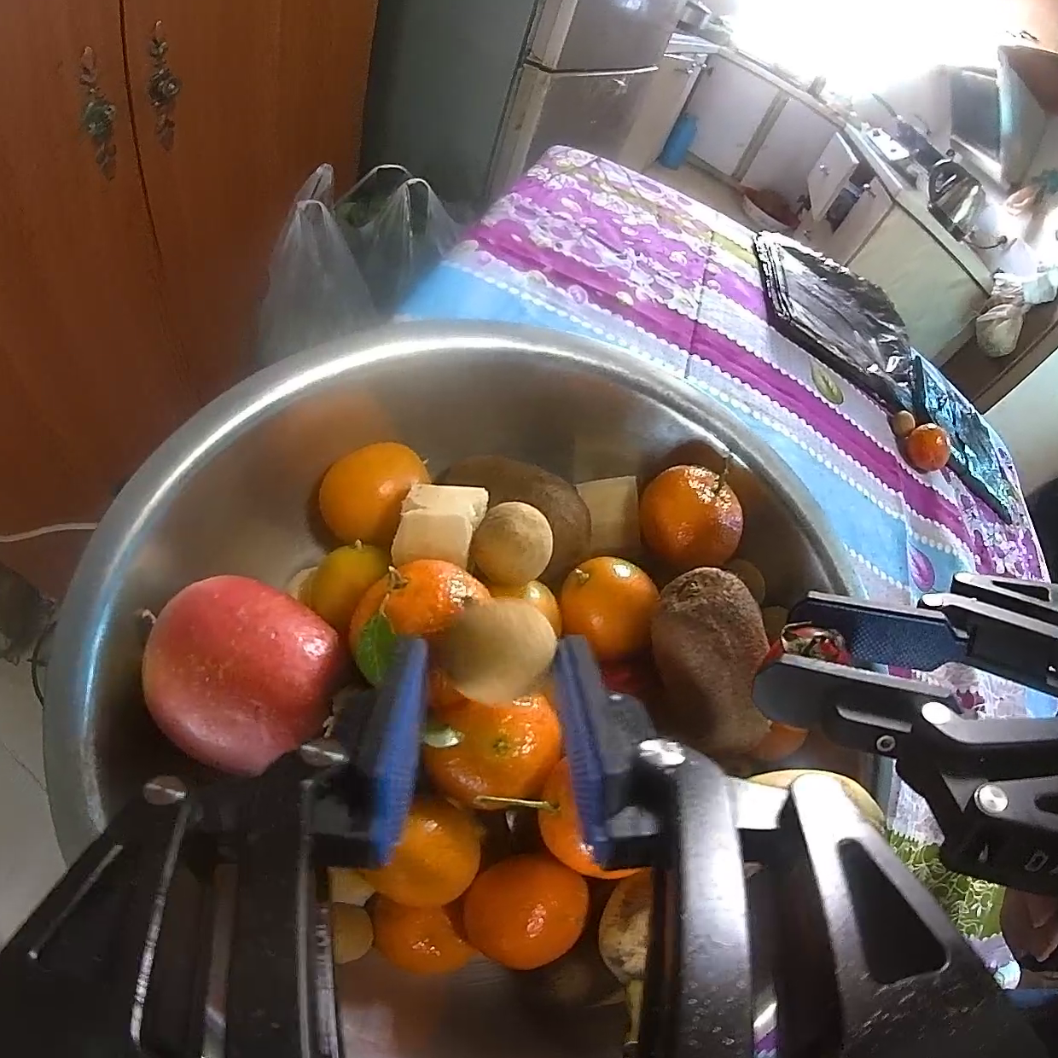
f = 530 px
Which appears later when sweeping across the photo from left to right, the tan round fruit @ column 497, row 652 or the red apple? the tan round fruit
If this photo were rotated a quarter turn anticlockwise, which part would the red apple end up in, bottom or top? bottom
